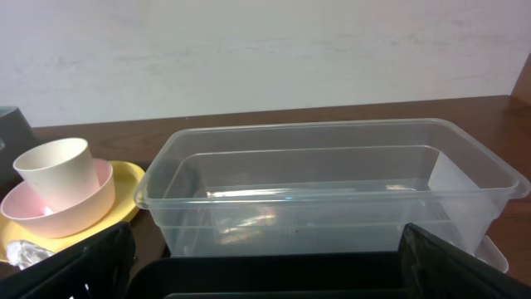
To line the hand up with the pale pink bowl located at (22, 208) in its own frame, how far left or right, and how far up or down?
left: 27.9cm and down: 12.0cm
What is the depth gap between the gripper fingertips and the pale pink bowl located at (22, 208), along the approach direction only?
17.8cm
